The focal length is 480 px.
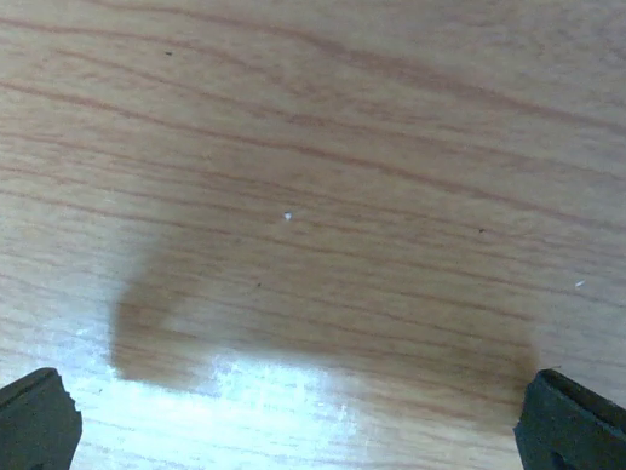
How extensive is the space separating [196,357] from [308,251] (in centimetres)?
3.5

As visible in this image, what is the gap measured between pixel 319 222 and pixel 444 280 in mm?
28

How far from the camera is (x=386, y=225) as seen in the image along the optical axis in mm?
96

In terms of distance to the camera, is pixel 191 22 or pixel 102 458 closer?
pixel 191 22

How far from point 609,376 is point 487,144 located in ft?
0.177

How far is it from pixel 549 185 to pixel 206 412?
0.087 meters

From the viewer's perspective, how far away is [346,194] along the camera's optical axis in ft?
0.312

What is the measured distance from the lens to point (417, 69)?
89mm

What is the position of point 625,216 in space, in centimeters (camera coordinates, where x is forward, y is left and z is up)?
(9.2, -5.9, 0.4)

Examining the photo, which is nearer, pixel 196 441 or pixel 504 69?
pixel 504 69

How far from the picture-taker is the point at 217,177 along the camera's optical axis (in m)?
0.096

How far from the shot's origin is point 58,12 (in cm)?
9.1

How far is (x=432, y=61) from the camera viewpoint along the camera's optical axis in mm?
89

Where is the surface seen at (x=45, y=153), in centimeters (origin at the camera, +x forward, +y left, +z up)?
(9.7, 5.7, 1.7)

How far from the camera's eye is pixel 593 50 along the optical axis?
87 mm

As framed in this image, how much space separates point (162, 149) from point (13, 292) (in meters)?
0.049

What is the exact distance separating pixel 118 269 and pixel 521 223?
0.084 meters

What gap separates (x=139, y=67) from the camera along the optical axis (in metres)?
0.092

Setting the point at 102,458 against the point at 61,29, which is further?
the point at 102,458

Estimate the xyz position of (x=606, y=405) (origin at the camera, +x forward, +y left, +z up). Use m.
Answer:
(0.076, -0.046, -0.027)

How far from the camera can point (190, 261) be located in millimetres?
100
